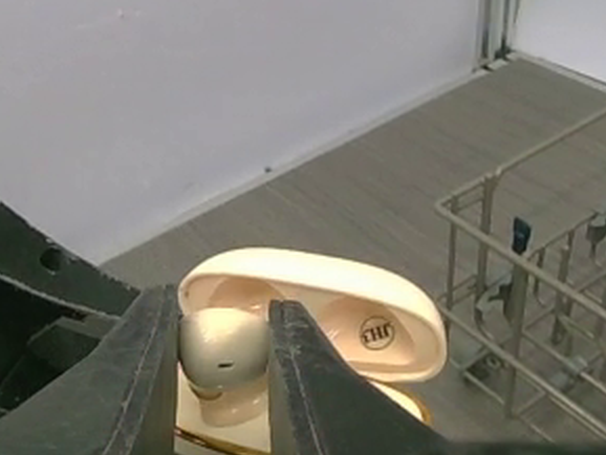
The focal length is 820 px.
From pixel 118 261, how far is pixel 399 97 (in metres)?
0.392

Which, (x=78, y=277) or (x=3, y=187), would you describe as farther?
(x=3, y=187)

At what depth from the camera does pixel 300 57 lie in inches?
31.57

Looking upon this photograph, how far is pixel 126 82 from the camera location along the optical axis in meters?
0.698

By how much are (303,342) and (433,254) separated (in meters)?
0.547

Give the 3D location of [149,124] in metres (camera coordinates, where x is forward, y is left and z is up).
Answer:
(0.732, 0.138, 0.092)

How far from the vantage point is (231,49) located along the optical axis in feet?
2.454

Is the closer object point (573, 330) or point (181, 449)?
point (181, 449)

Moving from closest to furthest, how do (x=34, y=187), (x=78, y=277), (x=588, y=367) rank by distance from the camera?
1. (x=78, y=277)
2. (x=588, y=367)
3. (x=34, y=187)

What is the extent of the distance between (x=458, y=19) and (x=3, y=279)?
0.803m

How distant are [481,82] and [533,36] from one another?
0.425ft

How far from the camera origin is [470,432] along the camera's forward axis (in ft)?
1.707

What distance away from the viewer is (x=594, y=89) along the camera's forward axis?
831 millimetres

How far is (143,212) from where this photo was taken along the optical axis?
30.55 inches

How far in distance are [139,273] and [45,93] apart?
166 mm

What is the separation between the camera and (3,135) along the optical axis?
0.649 m

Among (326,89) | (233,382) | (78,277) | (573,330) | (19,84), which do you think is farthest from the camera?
(326,89)

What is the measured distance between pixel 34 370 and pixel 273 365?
9.8cm

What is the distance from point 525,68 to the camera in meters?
0.875

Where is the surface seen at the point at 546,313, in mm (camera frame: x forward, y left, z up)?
(581, -167, -59)

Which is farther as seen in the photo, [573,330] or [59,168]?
[59,168]

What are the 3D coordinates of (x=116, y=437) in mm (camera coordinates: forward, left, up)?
(85, 20, -22)

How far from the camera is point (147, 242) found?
697 millimetres
